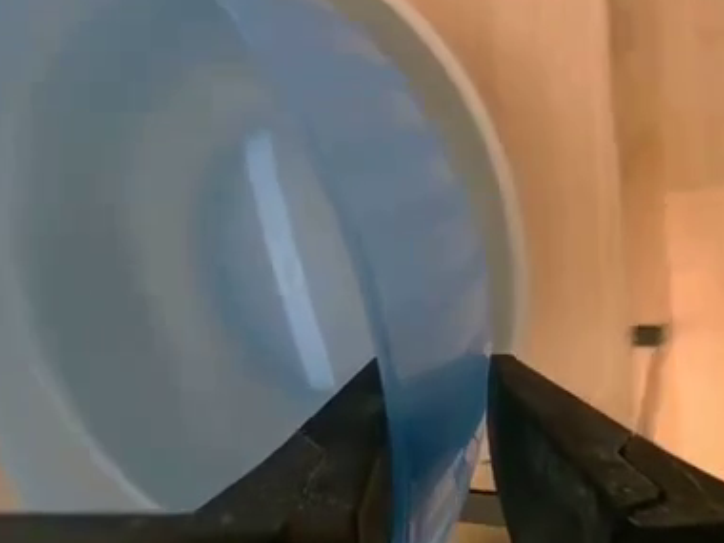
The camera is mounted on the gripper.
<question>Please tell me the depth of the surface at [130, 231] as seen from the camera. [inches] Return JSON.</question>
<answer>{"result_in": 7.7}</answer>
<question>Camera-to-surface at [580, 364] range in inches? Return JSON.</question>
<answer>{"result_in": 7.7}</answer>
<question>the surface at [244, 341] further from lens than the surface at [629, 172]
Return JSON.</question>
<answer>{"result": false}</answer>
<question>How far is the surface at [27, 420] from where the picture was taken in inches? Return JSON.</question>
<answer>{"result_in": 7.3}</answer>
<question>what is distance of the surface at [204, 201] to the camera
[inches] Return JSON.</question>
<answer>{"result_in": 7.5}</answer>
